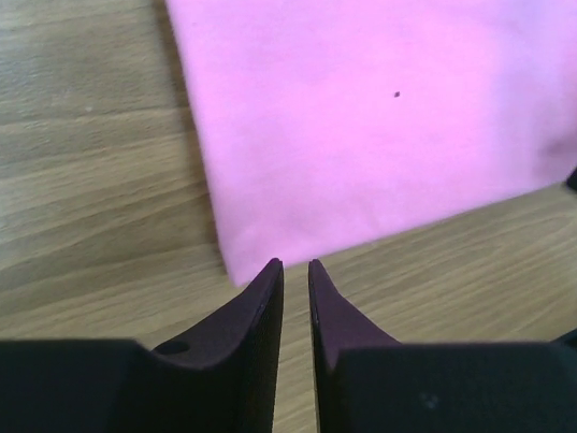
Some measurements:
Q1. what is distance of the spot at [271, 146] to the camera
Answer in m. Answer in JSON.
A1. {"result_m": 0.174}

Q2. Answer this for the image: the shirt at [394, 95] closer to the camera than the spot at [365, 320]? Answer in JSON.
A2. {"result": false}

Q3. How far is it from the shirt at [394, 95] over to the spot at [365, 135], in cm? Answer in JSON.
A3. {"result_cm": 2.3}

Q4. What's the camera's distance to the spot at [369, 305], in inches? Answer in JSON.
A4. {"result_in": 9.2}

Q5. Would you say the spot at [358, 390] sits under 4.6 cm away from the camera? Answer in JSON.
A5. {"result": true}

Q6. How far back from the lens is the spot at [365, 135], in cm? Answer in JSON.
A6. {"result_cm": 19.0}

